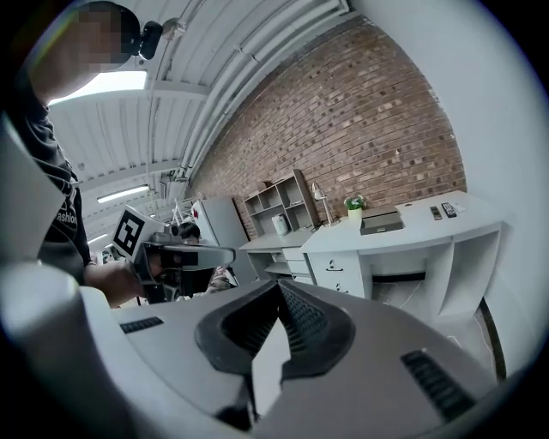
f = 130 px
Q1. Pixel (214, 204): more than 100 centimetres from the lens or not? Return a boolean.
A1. True

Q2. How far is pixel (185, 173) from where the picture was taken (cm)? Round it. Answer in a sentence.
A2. The distance between the lens and pixel (185, 173) is 257 centimetres.

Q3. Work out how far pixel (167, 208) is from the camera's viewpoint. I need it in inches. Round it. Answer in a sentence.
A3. The z-distance from the camera to pixel (167, 208) is 149 inches.

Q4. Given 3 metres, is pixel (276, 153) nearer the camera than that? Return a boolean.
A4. True

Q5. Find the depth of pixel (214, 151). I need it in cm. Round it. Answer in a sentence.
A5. Along the camera's viewing axis, pixel (214, 151) is 208 centimetres out.

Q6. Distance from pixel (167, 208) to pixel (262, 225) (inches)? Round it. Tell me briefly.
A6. Straight-line distance, pixel (262, 225) to pixel (167, 208): 163 inches.

